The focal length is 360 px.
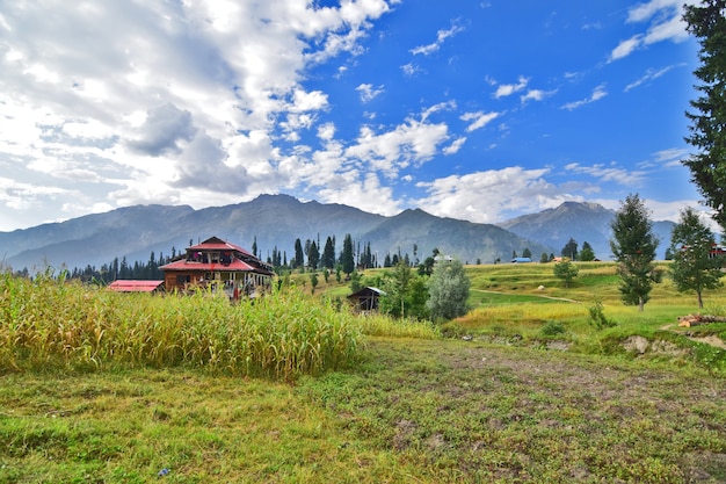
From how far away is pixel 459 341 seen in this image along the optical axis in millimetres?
11992

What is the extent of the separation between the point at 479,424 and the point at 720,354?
6.70m

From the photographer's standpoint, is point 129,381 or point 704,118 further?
point 704,118

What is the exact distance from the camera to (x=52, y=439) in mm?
3115

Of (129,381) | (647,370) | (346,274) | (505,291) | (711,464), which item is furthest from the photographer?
(346,274)

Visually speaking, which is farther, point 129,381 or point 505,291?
point 505,291

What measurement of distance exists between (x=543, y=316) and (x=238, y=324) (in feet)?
74.2

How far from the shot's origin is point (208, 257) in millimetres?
29453

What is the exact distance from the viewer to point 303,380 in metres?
5.66

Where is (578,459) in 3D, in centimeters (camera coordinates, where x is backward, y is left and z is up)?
(-314, -188, -189)

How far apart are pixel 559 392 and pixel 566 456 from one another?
207 cm

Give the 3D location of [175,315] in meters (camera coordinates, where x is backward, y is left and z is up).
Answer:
(-6.64, 3.45, -1.35)

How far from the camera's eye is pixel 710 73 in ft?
39.7

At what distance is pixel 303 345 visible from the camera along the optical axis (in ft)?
20.0

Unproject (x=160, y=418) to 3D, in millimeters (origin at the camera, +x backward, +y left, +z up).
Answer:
(-3895, 2187, -1905)

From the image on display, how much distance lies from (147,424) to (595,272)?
62.4 meters

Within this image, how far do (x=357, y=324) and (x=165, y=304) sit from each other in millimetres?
4154

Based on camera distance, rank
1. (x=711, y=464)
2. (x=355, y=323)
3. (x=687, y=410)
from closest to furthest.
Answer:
(x=711, y=464) → (x=687, y=410) → (x=355, y=323)

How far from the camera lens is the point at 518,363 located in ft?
23.7

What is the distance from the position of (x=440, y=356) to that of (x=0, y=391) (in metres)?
6.99

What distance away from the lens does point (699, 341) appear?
308 inches

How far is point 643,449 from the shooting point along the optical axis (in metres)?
3.30

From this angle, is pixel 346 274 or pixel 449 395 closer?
pixel 449 395
